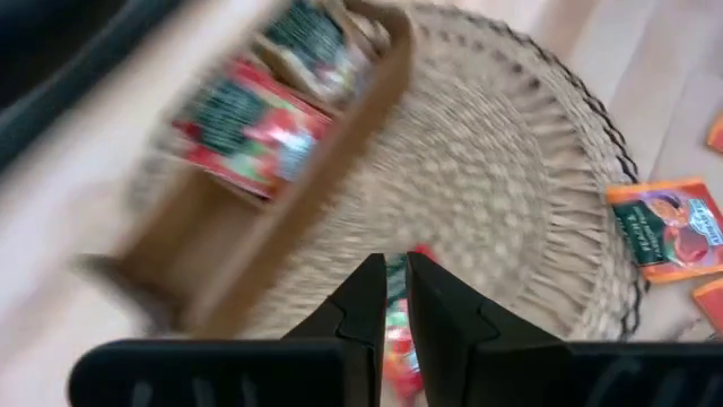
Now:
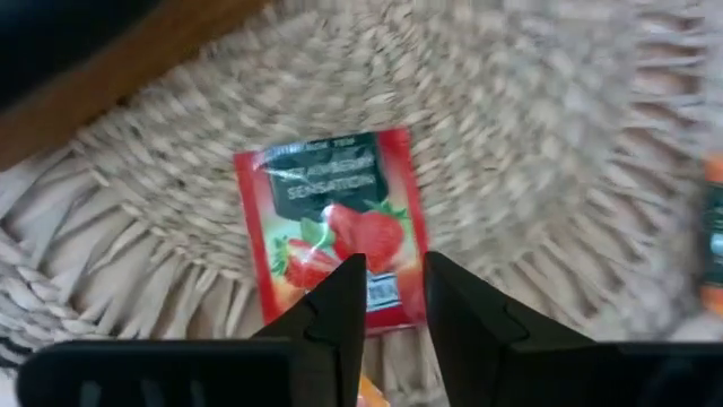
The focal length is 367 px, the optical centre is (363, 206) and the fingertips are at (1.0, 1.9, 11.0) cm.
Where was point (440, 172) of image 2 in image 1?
[453, 259]
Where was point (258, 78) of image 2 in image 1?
[334, 245]
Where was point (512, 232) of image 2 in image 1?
[509, 278]
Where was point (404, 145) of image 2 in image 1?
[428, 252]
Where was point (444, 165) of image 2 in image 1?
[454, 254]
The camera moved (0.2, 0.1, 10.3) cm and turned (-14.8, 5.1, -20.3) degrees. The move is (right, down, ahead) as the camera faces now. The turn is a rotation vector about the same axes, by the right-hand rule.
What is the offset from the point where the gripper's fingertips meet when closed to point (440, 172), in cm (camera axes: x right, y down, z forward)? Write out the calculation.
Same point in image 1: (453, 259)
Lens distortion: small
With the camera's turn undone = (453, 259) rotated by (14.8, -5.1, 20.3) degrees = (412, 187)
Shift in x = 412 - 440 = -28 px
Pixels from centre = 412 - 363 = 49 px
Depth = (focal length * move right - pixels from centre * move ahead) / shift = (367 * 0.2 - 49 * 10.3) / (-28) = (73.4 - 504.7) / (-28) = -431.3 / (-28) = 15.4 cm
Right of the camera = (x - centre x) * depth / focal length = (440 - 363) * 15.4 / 367 = 3.2 cm
Down from the camera = (y - centre y) * depth / focal length = (172 - 206) * 15.4 / 367 = -1.4 cm
From the fingertips = (right, down, depth) - fingertips = (3.2, -1.4, 15.4) - (1.0, 1.9, 11.0) = (2.2, -3.3, 4.4) cm
Between the fingers? no
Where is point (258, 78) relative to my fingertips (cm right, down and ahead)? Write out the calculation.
Same point in image 1: (334, 245)
Lens distortion: small
With the camera's turn undone = (334, 245) rotated by (14.8, -5.1, 20.3) degrees = (306, 133)
Shift in y = 133 - 78 = 55 px
Pixels from centre = 133 - 206 = -73 px
Depth = (focal length * move down - pixels from centre * move ahead) / shift = (367 * 0.1 - (-73) * 10.3) / 55 = (36.7 - (-751.9)) / 55 = 788.6 / 55 = 14.3 cm
Right of the camera = (x - centre x) * depth / focal length = (258 - 363) * 14.3 / 367 = -4.1 cm
Down from the camera = (y - centre y) * depth / focal length = (78 - 206) * 14.3 / 367 = -5.0 cm
From the fingertips = (right, down, depth) - fingertips = (-4.1, -5.0, 14.3) - (1.0, 1.9, 11.0) = (-5.1, -6.9, 3.3) cm
Between the fingers? no
